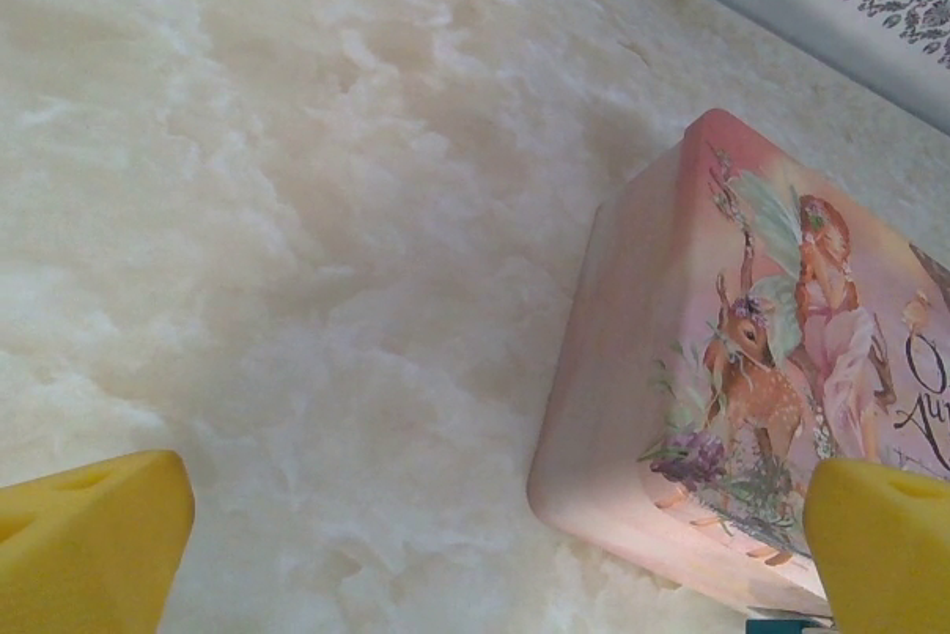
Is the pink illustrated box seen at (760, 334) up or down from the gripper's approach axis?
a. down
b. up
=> a
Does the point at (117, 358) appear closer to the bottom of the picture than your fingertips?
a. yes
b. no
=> b
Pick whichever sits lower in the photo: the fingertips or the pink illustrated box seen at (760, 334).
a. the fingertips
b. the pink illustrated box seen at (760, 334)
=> a
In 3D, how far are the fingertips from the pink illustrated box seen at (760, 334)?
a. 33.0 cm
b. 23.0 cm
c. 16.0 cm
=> c
